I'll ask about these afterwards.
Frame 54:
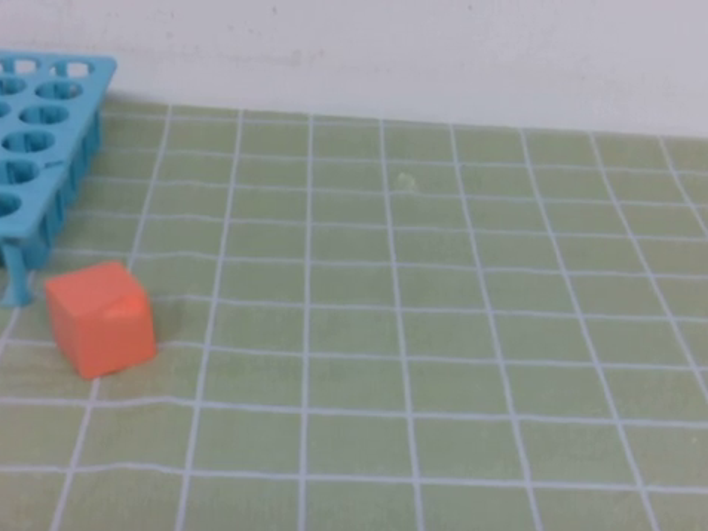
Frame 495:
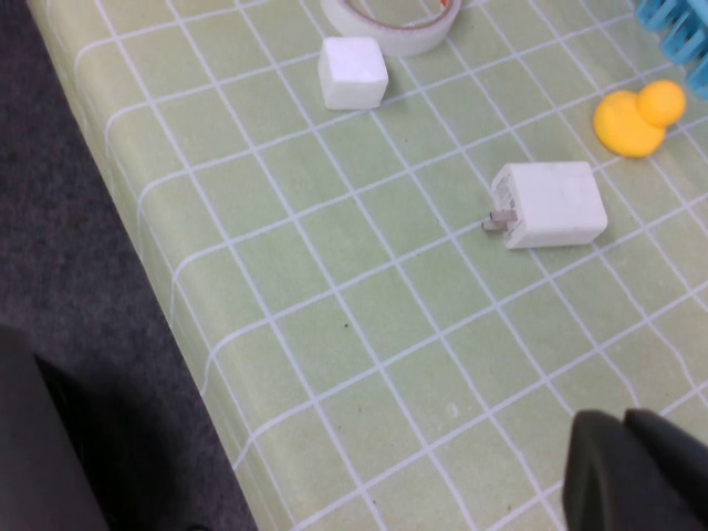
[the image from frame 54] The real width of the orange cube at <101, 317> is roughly 5 cm.
